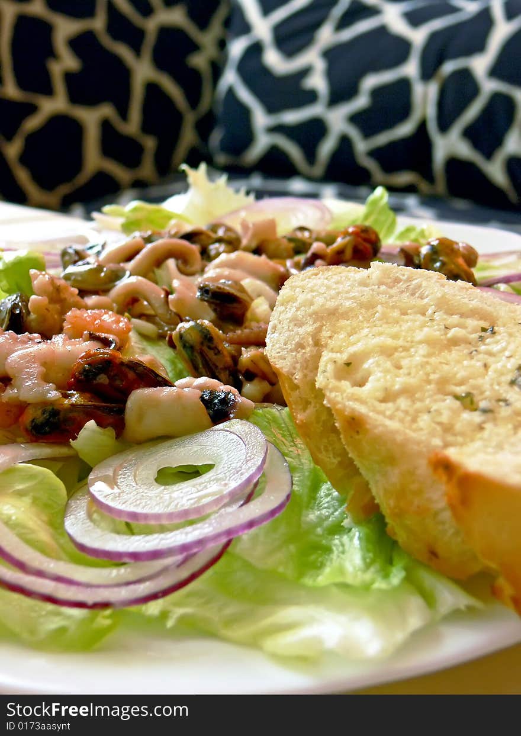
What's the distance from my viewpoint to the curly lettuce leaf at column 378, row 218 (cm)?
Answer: 50.5 cm
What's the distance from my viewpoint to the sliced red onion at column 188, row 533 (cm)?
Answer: 24.8 cm
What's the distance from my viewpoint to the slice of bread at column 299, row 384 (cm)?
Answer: 28.2 cm
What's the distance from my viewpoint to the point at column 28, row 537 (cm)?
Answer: 25.7 cm
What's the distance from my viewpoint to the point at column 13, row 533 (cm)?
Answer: 25.7 cm
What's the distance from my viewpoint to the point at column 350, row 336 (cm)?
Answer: 28.9 cm
